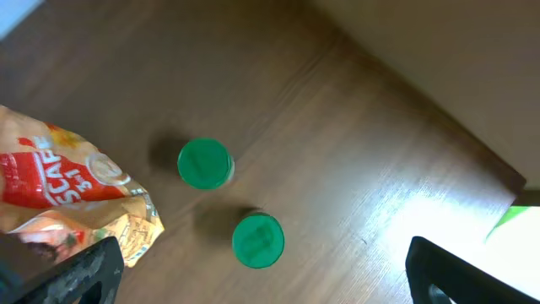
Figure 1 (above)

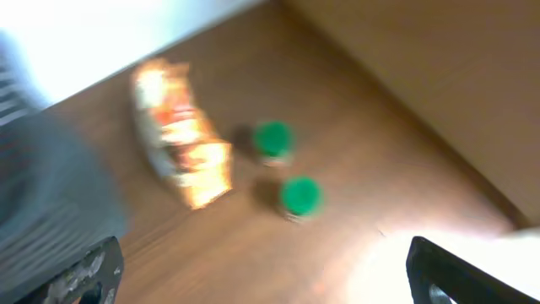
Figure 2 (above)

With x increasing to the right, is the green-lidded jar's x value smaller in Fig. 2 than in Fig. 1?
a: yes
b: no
b
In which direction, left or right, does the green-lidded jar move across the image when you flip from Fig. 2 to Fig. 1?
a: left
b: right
a
